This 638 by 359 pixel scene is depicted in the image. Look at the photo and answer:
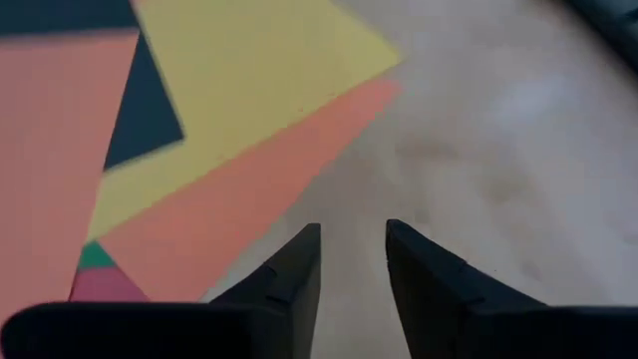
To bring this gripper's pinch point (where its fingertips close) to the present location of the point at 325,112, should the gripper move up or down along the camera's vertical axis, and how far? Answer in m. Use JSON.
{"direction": "up", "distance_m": 0.073}

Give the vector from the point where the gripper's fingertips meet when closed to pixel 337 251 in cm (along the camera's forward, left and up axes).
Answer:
(9.2, 0.0, -2.5)

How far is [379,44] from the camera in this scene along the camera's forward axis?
296 mm

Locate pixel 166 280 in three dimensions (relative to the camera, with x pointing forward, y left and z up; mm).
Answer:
(191, 91, -59)

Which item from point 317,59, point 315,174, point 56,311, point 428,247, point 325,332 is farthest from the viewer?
point 317,59

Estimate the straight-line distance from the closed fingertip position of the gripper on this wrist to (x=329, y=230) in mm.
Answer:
99

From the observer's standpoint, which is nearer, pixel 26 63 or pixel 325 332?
pixel 325 332

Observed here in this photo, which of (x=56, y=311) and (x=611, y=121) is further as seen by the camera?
(x=611, y=121)

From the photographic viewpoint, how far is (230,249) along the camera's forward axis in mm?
201

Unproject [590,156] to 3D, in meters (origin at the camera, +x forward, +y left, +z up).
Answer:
(0.234, -0.199, 0.018)

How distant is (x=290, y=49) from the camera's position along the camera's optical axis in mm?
291

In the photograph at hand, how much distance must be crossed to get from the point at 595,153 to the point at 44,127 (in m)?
0.419

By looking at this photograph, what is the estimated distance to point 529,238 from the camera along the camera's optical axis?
0.204m

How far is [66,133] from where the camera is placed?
9.68 inches

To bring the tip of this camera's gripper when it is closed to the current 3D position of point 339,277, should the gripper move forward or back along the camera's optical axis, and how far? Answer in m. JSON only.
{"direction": "forward", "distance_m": 0.084}

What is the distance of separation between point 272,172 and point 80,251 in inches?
5.13

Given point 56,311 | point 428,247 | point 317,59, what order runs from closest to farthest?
point 56,311 → point 428,247 → point 317,59

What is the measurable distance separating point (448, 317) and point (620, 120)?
0.293m

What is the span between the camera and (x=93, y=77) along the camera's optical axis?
27.5 cm

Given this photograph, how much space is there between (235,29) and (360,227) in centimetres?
22.5

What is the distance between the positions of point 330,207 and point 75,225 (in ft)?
0.548

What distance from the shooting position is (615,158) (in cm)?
23.4

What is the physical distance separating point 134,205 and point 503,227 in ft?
0.802

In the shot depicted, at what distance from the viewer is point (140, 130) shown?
247 millimetres

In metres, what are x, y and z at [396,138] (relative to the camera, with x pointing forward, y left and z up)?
(0.244, -0.058, 0.032)

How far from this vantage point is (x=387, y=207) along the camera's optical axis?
21.5cm

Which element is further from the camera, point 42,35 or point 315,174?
point 42,35
